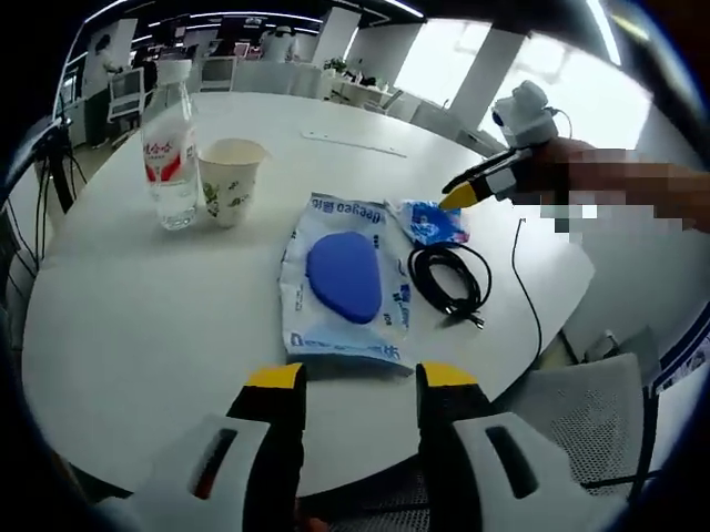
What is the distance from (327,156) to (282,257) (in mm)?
288

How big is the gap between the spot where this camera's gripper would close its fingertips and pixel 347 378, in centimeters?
5.9

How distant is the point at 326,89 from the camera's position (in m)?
2.667

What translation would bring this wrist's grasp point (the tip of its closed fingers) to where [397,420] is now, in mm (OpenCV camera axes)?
(31, 74, 30)

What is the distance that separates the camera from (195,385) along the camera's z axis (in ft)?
0.388

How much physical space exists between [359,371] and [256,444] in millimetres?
135

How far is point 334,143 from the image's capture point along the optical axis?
493 millimetres

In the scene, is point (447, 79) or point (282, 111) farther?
point (447, 79)

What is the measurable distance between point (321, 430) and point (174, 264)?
194mm

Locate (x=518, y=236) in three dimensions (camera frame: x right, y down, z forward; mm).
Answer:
(430, -76, 537)

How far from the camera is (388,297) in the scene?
0.233 meters

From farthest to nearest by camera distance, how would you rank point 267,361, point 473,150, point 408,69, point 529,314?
point 408,69, point 473,150, point 529,314, point 267,361

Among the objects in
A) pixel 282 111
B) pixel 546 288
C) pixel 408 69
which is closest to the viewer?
pixel 546 288

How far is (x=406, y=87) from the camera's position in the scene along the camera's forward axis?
327.1 centimetres

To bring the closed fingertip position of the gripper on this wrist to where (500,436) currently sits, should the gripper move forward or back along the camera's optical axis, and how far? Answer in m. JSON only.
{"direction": "back", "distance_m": 0.075}

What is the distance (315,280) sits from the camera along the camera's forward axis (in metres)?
0.207

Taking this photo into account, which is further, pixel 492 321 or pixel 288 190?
pixel 288 190

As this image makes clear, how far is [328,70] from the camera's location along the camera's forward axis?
2491 millimetres

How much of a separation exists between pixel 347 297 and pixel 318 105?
2.906ft

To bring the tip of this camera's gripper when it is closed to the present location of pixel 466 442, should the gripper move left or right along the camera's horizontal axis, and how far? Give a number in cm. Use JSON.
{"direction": "right", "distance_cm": 3.3}

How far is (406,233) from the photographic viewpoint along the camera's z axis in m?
0.322

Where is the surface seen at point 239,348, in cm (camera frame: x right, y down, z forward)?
(-9.3, 6.4, 15.1)

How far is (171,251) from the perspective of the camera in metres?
0.177

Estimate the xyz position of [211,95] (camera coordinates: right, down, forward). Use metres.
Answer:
(-0.595, -0.664, 0.595)

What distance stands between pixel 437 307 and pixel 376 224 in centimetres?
12.8

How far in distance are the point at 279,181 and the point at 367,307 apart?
231 mm

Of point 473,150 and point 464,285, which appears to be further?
point 473,150
